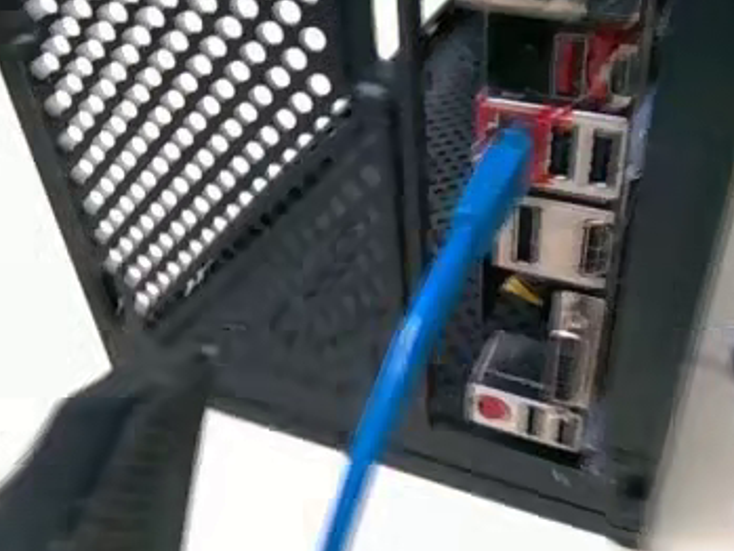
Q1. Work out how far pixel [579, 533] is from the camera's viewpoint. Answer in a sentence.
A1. It's 241 mm away.

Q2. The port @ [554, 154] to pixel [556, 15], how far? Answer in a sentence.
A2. I get 30 mm.

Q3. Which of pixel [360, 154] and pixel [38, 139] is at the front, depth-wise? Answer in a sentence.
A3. It's pixel [360, 154].

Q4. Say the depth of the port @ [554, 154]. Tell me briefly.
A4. Around 175 mm.

